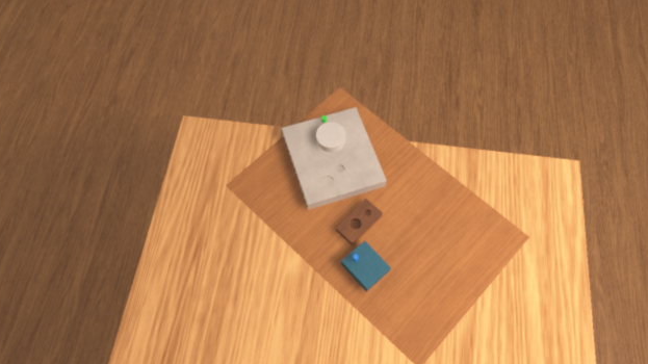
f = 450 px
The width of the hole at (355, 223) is 1.9 centimeters.
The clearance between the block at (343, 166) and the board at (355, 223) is 1.6 centimeters.
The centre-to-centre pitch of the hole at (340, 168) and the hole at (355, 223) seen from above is 10.2 centimeters.
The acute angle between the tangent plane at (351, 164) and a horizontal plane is 0 deg.
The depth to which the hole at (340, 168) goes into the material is 0.4 centimeters.
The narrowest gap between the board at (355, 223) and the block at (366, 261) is 1.2 centimeters.
